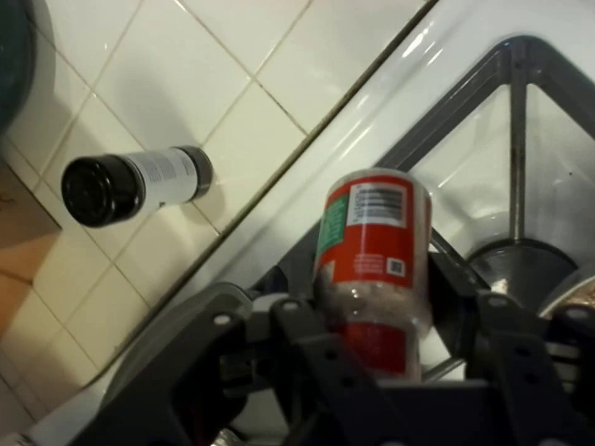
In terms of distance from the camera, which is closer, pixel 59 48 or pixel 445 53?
pixel 445 53

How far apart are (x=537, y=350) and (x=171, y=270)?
34.6 centimetres

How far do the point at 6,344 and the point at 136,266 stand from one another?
9.34 inches

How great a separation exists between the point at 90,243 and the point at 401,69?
0.32 meters

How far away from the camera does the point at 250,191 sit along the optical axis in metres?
0.35

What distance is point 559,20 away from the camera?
10.01 inches

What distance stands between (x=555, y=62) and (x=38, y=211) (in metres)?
0.44

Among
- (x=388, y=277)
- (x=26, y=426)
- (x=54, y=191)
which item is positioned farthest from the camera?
(x=26, y=426)

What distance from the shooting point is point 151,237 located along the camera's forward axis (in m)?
0.40

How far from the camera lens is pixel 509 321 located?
4.64 inches

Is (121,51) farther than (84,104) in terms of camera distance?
No

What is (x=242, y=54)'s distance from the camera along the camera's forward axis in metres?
0.33

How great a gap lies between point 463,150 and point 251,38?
0.17 meters

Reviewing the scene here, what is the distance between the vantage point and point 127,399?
88mm

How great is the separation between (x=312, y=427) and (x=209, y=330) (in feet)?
0.12

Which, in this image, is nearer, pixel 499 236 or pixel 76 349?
pixel 499 236

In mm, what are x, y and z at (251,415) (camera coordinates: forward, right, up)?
(382, -39, -163)

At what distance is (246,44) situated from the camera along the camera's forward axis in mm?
329

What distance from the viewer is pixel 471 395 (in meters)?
0.09

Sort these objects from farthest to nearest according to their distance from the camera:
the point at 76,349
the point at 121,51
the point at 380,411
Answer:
1. the point at 76,349
2. the point at 121,51
3. the point at 380,411

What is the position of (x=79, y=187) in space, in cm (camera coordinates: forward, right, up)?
(27.4, -13.3, 2.2)

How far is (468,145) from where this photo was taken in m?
0.30

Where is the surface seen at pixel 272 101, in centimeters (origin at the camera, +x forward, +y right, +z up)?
(33.1, -1.8, 8.8)
